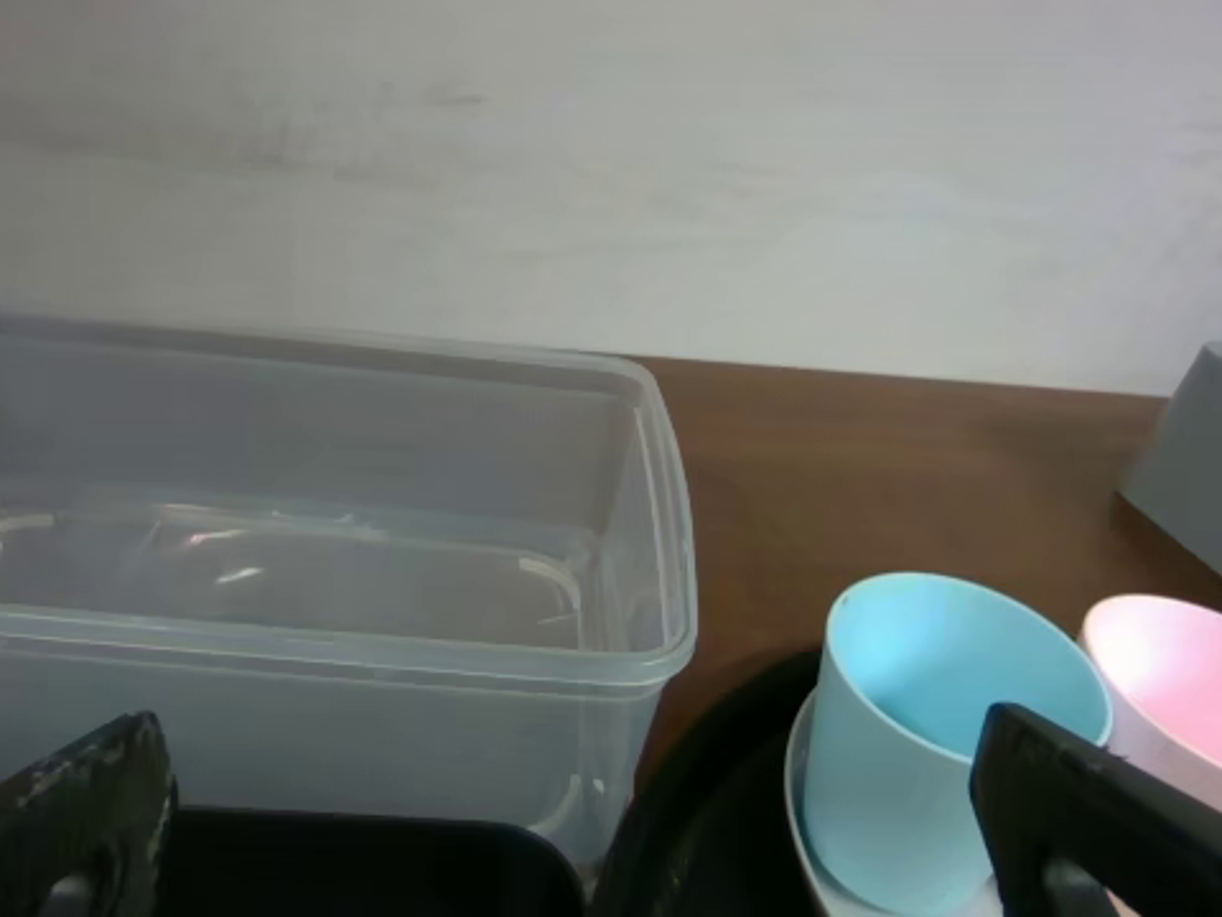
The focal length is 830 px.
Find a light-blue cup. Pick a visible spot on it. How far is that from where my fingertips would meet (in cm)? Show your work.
Where the fingertips would meet: at (571, 753), depth ≈ 9.5 cm
Light-blue cup: at (943, 650), depth ≈ 26.6 cm
Forward = object depth - fingertip depth = 26.6 - 9.5 = 17.1 cm
Right of the fingertips ≈ 11.8 cm
Down from the fingertips ≈ 2.8 cm
Straight-line distance = √(forward² + right² + down²) = √(17.1² + 11.8² + 2.8²) = 21.0 cm
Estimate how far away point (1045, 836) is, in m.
0.08
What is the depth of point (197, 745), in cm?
21.9
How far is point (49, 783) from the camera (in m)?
0.07
